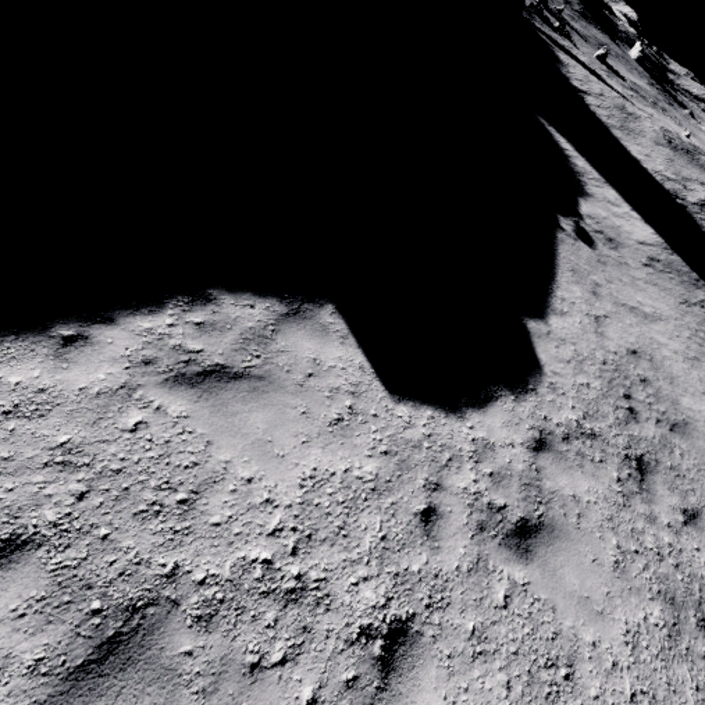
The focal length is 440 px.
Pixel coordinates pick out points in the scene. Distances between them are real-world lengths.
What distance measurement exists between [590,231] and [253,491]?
1441cm

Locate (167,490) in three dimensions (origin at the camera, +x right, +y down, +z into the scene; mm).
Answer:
(-1622, 1208, 3894)

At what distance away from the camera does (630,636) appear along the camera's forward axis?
203 inches

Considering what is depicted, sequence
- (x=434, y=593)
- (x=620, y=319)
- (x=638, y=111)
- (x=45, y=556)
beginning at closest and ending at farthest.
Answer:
1. (x=45, y=556)
2. (x=434, y=593)
3. (x=620, y=319)
4. (x=638, y=111)

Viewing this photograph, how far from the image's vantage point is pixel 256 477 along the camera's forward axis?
433cm

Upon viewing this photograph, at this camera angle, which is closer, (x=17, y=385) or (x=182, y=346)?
(x=17, y=385)

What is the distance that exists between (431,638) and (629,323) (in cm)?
1016

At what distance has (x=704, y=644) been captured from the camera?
5.59 m

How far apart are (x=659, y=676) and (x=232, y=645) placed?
479cm

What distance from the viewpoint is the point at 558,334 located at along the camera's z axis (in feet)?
30.2

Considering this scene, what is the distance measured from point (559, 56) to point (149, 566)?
34.7m

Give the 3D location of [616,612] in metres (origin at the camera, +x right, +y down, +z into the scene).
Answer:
(3.11, 3.07, 5.28)

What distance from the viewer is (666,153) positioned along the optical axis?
24.1 meters

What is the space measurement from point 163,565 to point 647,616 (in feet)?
18.5

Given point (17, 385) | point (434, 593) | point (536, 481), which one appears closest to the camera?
point (17, 385)

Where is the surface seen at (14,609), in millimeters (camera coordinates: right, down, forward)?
(-2266, 1726, 2980)

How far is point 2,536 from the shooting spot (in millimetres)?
3192

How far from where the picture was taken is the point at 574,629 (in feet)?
16.0

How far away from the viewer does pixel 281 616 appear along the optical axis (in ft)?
12.0

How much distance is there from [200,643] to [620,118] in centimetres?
3051

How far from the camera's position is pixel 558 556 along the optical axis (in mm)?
5422

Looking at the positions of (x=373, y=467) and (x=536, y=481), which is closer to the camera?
(x=373, y=467)

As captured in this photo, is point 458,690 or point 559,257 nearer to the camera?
point 458,690
